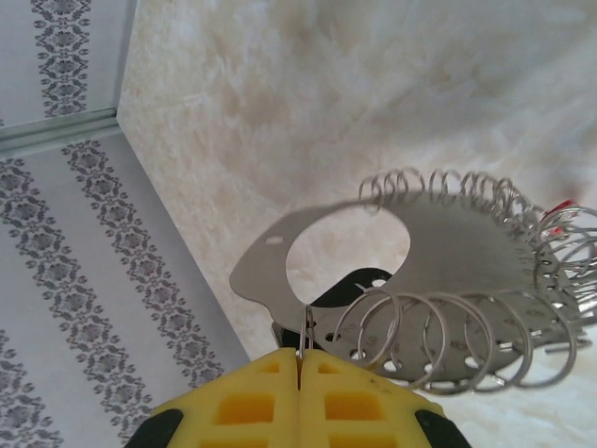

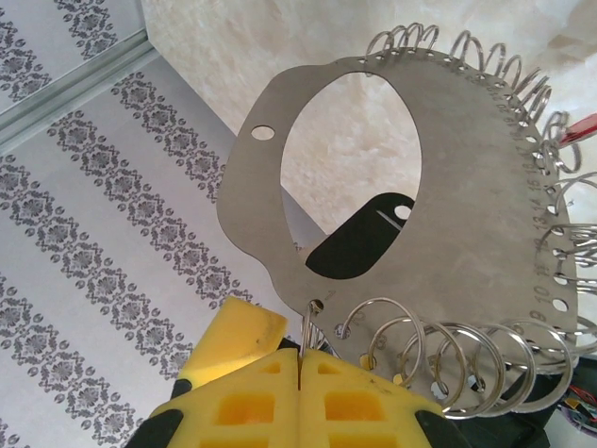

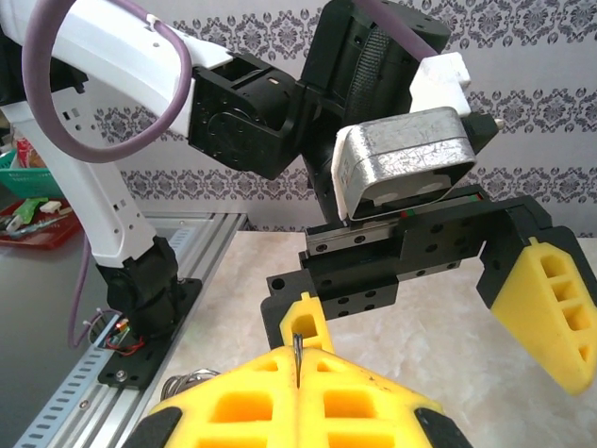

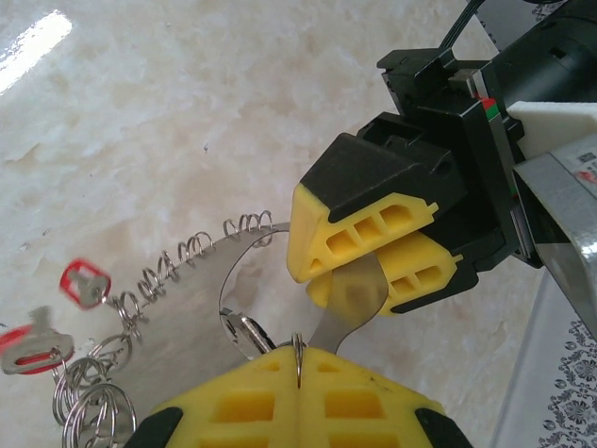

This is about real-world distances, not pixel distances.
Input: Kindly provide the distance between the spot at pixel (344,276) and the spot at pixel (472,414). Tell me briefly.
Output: Straight line: 17.5in.
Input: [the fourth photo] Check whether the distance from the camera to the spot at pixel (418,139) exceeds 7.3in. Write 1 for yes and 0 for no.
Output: 0
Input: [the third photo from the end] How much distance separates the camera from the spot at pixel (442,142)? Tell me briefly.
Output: Somewhere near 6.3in.
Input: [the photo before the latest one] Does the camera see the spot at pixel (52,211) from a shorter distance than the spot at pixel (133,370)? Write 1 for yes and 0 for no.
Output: 0
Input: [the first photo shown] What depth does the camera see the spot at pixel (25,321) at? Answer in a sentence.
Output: That's 23.4in.
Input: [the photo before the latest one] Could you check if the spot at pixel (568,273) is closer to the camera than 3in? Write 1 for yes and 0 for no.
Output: 0
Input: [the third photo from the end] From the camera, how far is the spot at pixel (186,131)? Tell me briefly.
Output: 28.2in.
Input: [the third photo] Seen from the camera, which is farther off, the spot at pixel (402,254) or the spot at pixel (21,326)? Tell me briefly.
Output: the spot at pixel (21,326)
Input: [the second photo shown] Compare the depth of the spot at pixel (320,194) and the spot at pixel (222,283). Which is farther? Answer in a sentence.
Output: That's the spot at pixel (222,283).
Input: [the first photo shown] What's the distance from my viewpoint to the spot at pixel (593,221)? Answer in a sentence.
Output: The depth is 8.2in.
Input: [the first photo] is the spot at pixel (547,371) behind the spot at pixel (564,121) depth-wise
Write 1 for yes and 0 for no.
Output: 1
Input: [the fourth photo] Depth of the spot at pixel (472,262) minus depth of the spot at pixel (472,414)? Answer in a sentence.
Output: My estimate is -13.0in.
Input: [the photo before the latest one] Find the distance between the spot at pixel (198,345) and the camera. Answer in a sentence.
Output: The spot at pixel (198,345) sits about 20.1in away.
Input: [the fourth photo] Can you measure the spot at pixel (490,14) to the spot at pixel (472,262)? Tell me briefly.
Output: Around 23.9in, point to point.
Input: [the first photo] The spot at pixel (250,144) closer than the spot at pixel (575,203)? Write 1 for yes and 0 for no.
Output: 0
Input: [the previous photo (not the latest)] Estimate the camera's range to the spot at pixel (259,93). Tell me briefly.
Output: About 9.7in.
